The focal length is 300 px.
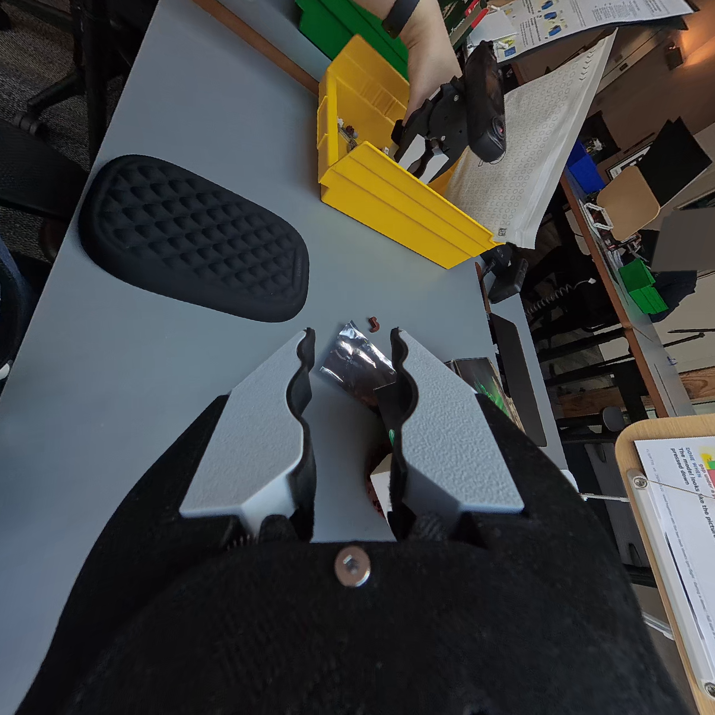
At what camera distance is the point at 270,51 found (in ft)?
1.417

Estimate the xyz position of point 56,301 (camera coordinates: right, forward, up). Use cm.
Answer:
(-20.4, 20.4, 3.8)

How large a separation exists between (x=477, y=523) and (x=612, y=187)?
94.22 inches

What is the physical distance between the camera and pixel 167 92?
1.012ft

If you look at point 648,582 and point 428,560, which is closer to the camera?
point 428,560

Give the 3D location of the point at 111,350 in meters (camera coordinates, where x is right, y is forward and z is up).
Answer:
(-0.174, 0.213, 0.005)

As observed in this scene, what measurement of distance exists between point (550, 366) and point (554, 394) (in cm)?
25.9

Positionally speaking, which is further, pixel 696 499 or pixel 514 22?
pixel 514 22

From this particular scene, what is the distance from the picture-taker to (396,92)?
17.81 inches

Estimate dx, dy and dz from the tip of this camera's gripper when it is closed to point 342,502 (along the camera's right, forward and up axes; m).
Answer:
(-0.013, 0.126, -0.149)

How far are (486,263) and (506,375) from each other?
0.864 ft

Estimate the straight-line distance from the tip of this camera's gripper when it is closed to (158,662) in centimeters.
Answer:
12.8

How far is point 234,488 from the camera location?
0.067m

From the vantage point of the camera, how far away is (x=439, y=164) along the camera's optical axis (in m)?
0.420

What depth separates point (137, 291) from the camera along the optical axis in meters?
0.234

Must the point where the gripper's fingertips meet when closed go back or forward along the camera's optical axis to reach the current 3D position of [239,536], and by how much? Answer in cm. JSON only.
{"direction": "back", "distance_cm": 9.1}

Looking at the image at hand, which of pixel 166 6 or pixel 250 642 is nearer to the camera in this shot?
pixel 250 642

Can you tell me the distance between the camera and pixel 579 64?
39.4 centimetres

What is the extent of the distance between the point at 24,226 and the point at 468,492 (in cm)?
120.5

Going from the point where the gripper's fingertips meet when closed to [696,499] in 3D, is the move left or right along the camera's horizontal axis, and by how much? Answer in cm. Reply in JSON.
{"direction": "right", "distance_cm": 39.6}

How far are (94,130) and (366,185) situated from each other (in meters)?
0.598

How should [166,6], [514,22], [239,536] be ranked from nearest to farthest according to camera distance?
[239,536], [166,6], [514,22]

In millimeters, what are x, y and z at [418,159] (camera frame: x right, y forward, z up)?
(86, 425, 280)

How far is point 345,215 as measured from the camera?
0.419 m

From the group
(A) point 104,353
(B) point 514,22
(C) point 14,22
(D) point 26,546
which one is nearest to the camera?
(D) point 26,546

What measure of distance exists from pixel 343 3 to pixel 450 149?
0.299 meters

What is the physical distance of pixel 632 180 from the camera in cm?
160.3
